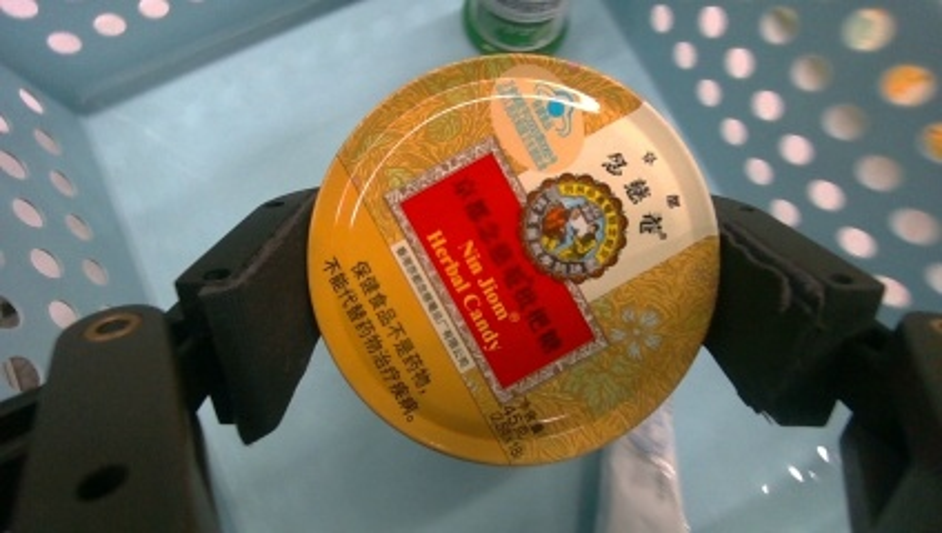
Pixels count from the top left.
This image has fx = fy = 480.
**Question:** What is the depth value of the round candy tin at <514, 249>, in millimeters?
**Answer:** 73 mm.

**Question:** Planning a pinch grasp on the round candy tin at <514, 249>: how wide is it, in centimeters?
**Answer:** 6.2 cm.

